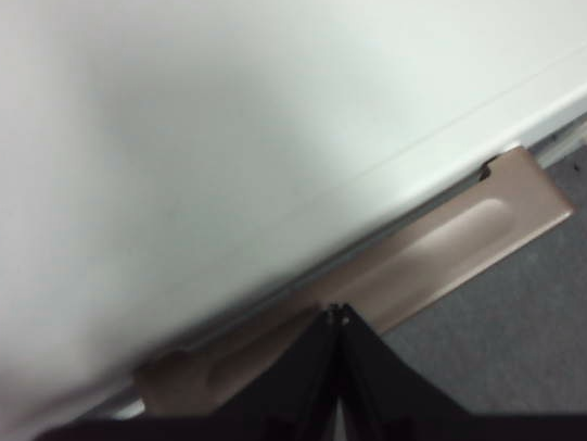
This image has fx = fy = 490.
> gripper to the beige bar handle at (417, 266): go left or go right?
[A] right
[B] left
[A] right
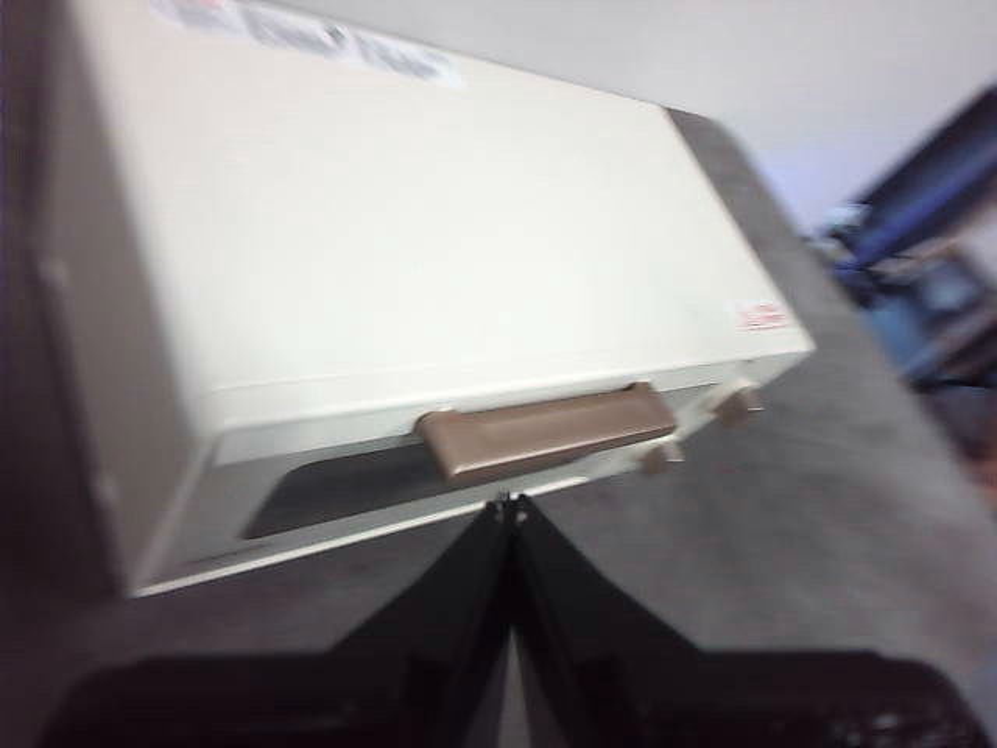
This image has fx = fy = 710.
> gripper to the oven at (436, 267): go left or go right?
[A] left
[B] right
[A] left
